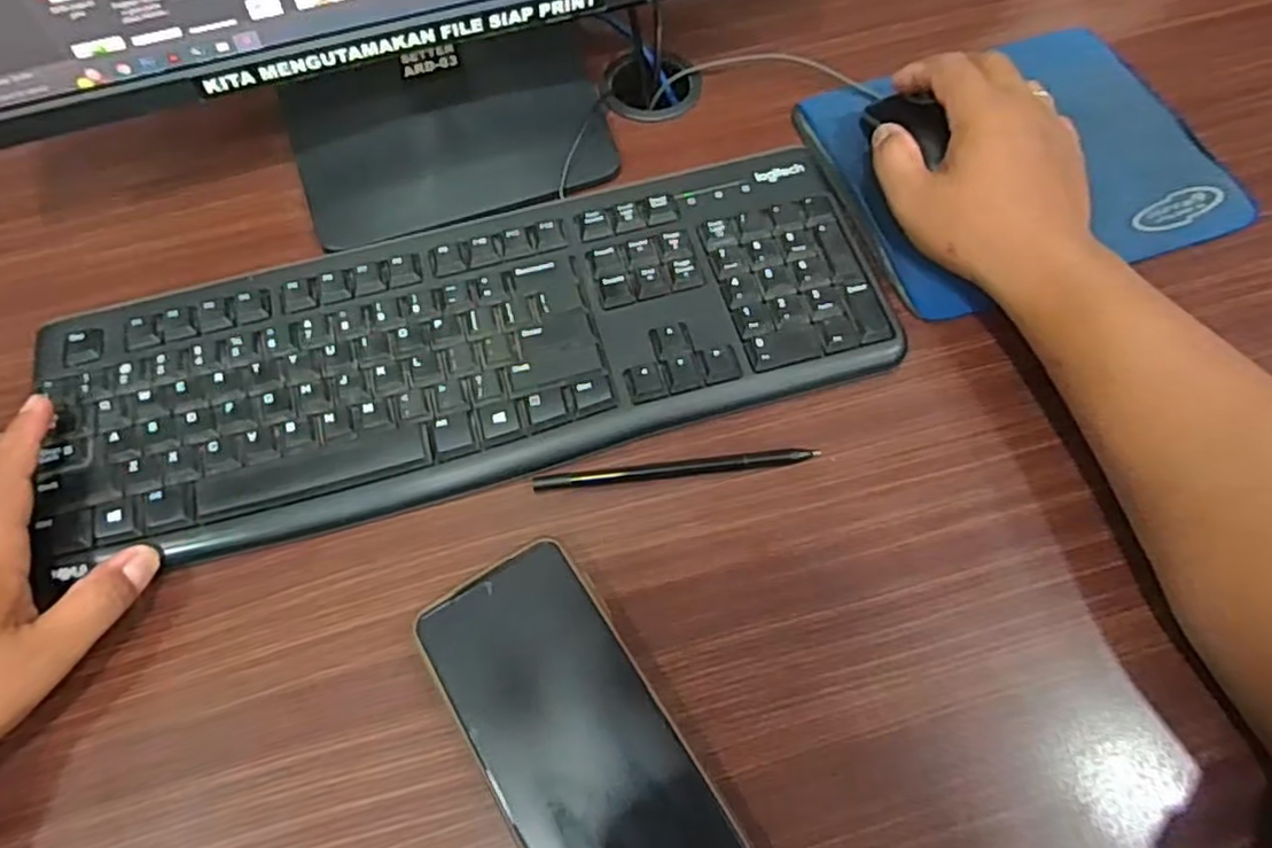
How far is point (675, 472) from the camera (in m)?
0.371
